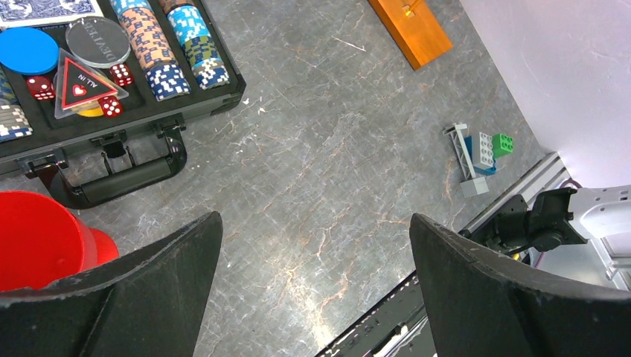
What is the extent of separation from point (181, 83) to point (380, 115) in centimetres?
33.0

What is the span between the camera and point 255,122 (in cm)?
46.2

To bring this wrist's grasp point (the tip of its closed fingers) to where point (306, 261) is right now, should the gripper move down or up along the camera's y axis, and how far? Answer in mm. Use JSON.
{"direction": "down", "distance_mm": 95}

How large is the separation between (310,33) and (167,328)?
0.53m

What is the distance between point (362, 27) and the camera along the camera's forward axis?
596 millimetres

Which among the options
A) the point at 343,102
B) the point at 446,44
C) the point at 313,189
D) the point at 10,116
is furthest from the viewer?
the point at 446,44

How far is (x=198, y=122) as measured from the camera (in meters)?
0.43

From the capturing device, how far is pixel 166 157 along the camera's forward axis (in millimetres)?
379

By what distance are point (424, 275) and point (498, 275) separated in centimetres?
5.1

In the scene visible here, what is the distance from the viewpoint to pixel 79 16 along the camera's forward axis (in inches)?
13.47

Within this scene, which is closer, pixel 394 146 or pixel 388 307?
pixel 388 307

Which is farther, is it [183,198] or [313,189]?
[313,189]

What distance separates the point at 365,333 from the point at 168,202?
320 millimetres

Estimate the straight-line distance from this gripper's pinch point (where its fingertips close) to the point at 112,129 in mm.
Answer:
295

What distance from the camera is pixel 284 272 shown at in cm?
42.9

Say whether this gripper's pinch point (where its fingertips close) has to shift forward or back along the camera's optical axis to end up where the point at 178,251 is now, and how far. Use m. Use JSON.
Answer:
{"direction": "back", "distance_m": 0.048}

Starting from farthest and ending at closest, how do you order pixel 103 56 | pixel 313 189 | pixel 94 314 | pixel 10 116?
pixel 313 189 → pixel 103 56 → pixel 10 116 → pixel 94 314

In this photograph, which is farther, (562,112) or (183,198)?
(562,112)

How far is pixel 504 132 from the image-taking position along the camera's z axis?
2.306ft

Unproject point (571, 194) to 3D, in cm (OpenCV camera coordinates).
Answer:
(38.6, 2.3, 49.0)

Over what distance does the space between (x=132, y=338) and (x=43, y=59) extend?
37.0cm

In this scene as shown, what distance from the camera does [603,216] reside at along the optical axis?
0.44m

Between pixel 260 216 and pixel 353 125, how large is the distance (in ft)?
0.72

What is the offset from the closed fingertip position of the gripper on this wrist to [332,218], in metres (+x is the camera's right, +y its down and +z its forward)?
(0.020, 0.039, 0.328)

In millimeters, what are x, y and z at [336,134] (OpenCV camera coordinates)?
(26, -72, 515)

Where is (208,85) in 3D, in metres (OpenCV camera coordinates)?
(-0.134, -0.113, 0.383)

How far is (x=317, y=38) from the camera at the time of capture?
54.5cm
